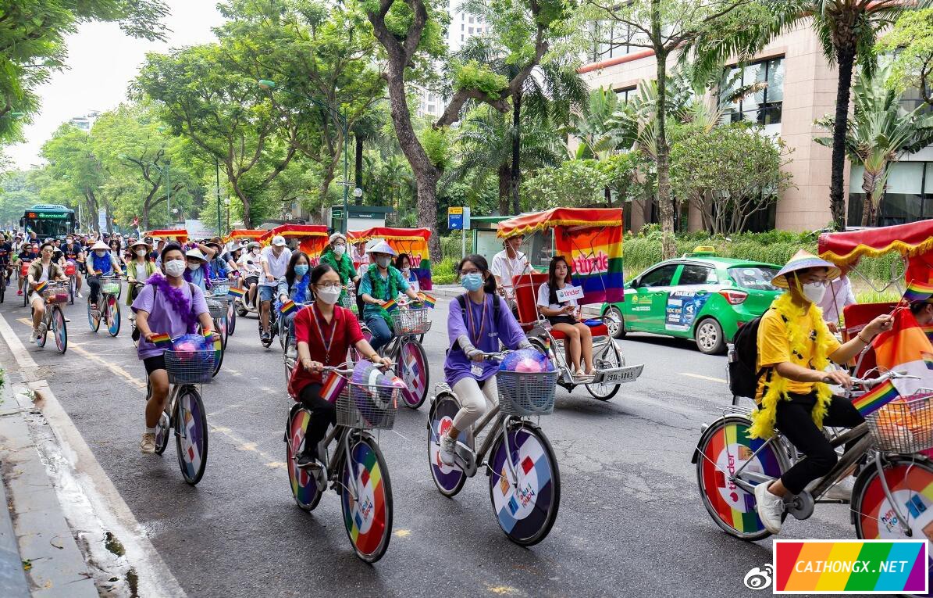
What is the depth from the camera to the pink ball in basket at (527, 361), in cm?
455.9
